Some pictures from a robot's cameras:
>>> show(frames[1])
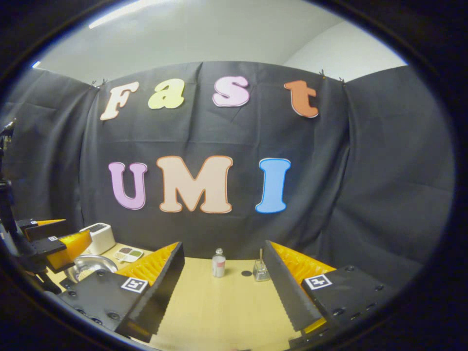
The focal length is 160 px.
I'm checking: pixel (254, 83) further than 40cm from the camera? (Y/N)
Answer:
Y
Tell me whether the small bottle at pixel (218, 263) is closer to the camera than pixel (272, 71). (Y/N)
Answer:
Y
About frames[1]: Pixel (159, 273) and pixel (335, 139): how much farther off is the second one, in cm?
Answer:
around 63.8cm
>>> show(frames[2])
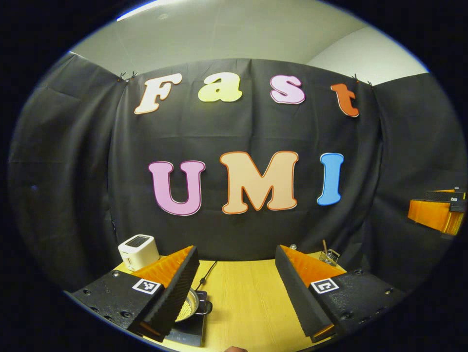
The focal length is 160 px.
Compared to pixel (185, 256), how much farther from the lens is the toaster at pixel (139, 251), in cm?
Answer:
around 40.7cm
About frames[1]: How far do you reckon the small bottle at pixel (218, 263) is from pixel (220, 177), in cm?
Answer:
around 45.1cm
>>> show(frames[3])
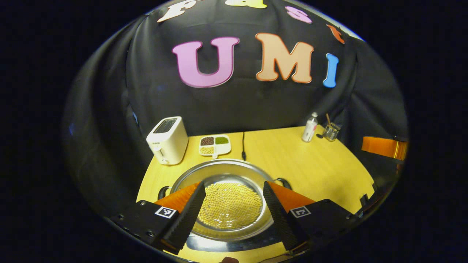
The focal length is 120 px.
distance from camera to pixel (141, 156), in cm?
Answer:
around 61.7cm
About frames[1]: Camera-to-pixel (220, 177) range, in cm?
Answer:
around 72.6cm
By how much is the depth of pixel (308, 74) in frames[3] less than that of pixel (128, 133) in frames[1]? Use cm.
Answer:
20.9cm
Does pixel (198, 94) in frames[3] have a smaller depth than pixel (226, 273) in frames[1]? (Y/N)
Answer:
Y
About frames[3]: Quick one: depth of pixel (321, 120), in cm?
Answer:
around 67.9cm
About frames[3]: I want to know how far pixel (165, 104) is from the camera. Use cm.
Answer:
around 54.4cm
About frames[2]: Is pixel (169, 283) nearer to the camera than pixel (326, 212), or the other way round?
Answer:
pixel (169, 283)
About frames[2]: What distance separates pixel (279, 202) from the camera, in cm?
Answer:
around 67.1cm
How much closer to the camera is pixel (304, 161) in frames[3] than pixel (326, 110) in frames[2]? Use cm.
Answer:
16.7cm
